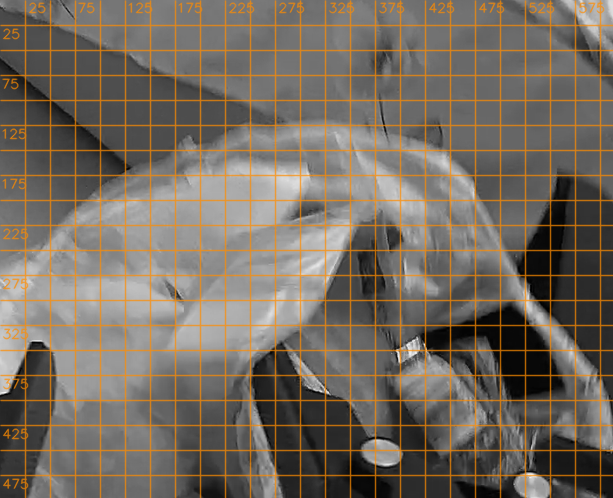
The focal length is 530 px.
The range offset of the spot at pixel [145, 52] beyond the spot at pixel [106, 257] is 510mm.
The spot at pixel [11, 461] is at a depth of 70mm.
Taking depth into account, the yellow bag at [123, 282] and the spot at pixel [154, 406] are 46mm apart.
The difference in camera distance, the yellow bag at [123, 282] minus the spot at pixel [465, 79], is -335mm.
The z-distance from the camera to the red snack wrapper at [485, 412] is 187mm.
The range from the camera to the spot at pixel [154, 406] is 144mm.
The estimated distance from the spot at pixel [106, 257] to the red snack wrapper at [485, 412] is 151mm.
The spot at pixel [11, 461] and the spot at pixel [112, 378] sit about 74mm from each other.
